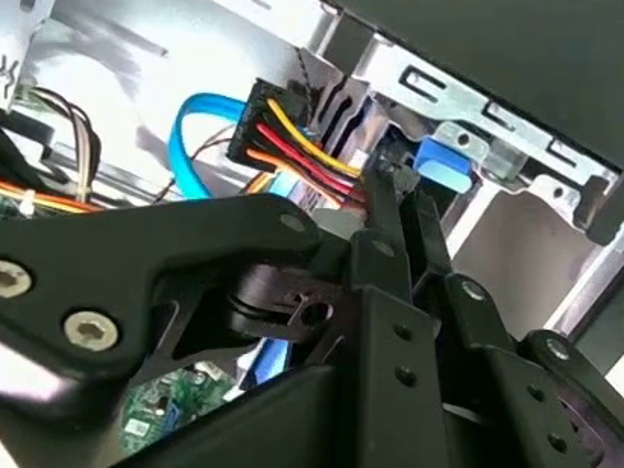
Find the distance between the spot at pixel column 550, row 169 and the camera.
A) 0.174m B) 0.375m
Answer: A
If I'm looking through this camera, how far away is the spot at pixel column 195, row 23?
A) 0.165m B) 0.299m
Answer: B
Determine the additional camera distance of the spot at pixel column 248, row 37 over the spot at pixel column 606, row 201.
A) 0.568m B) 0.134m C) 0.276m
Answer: B
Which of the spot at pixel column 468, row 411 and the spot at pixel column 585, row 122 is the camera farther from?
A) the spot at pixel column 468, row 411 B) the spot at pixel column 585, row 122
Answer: B
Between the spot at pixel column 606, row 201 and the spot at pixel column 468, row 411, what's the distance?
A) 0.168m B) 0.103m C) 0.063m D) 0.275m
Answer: B
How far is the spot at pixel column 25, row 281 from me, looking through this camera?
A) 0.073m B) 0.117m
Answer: A
